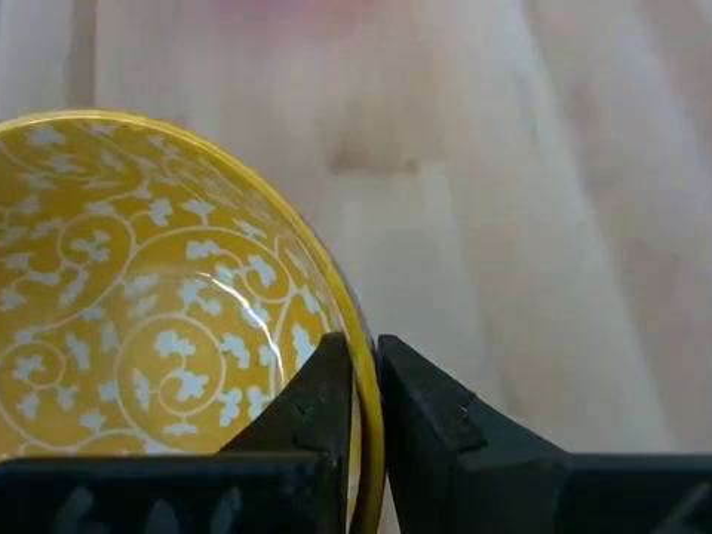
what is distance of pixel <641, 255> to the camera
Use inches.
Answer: Roughly 6.9in.
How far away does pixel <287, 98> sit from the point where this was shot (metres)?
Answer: Roughly 0.193m.
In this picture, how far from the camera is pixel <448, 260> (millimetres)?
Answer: Roughly 173mm.
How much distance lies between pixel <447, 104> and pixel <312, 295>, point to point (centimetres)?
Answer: Roughly 11.2cm.
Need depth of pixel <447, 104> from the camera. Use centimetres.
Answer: Roughly 19.3cm.
